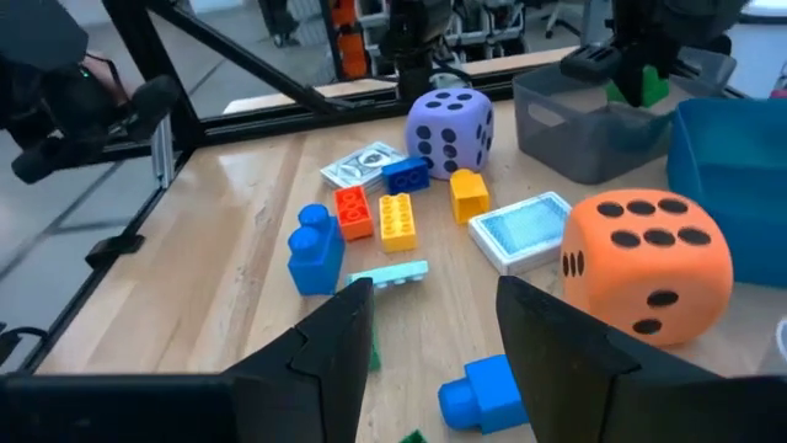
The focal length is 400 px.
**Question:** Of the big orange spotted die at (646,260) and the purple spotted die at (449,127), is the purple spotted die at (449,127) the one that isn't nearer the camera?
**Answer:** yes

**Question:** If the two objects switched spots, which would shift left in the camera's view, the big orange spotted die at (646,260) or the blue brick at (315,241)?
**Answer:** the big orange spotted die

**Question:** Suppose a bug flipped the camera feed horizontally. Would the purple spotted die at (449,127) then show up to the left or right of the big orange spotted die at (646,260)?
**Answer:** right

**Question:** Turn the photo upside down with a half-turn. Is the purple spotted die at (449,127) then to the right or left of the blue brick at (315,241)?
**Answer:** left

